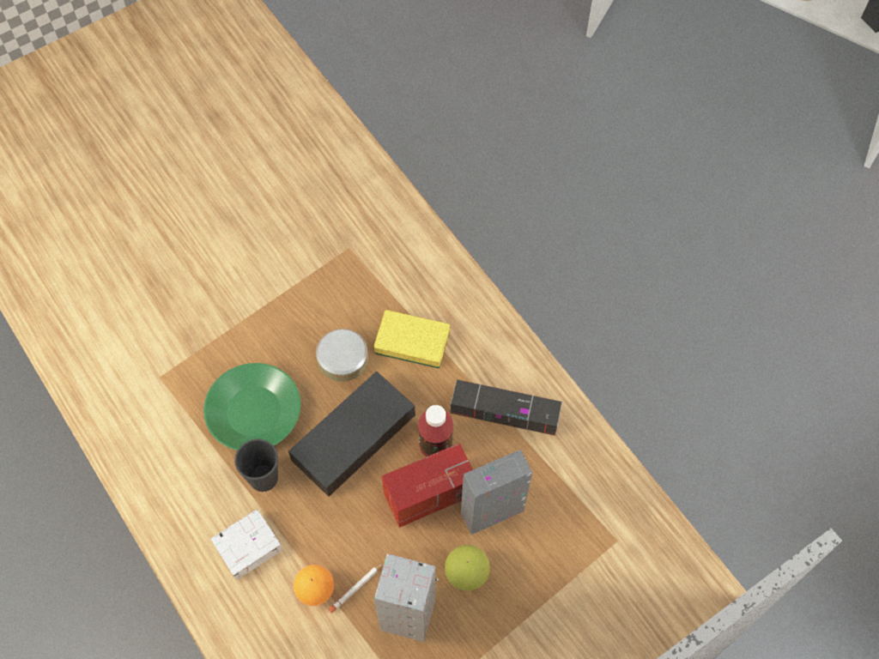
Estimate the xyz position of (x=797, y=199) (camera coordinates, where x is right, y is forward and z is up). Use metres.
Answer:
(0.877, 2.796, 0.318)

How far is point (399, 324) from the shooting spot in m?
1.918

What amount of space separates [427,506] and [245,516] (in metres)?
0.281

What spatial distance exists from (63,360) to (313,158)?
57.5cm

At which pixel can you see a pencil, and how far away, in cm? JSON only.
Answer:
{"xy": [354, 589], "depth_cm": 173.3}

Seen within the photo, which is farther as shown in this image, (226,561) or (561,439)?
(561,439)

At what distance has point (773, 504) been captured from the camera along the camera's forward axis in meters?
2.438

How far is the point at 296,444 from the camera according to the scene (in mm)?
1803

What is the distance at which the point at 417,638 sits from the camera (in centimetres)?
169.6

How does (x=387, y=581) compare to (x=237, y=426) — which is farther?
(x=237, y=426)

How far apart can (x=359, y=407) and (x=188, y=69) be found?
31.92 inches

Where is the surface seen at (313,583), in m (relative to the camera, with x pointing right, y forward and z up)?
(-0.186, 1.689, -0.375)

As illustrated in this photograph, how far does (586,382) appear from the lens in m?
2.568

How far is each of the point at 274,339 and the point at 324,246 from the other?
0.654ft

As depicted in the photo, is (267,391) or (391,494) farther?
(267,391)

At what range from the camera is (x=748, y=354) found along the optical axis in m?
2.601

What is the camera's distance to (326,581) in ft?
5.568

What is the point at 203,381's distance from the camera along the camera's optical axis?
1900 millimetres
